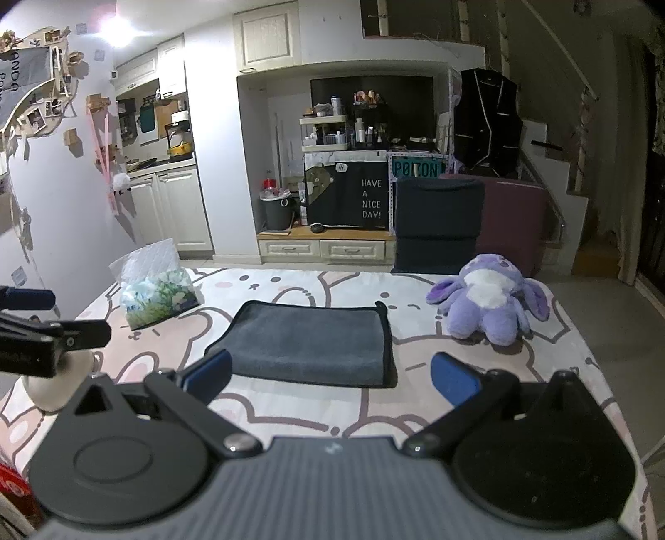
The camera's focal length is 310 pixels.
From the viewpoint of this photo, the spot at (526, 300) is 529 mm away.
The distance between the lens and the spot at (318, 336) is 534 mm.
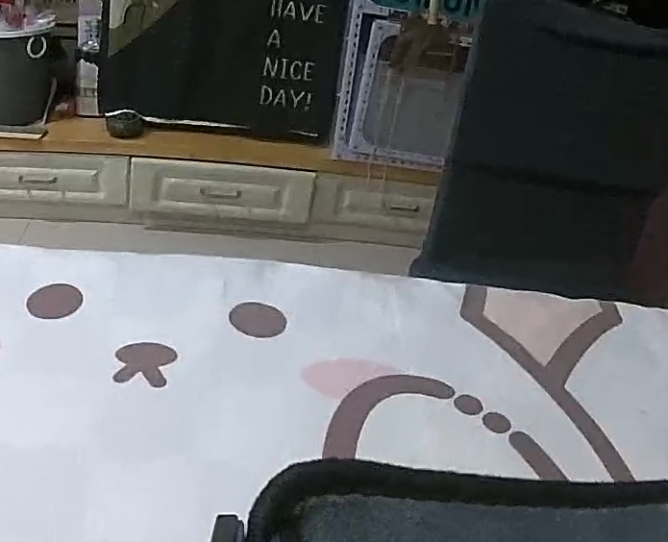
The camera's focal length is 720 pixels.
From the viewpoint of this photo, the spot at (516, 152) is 970 mm away.
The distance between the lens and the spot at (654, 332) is 362 mm.
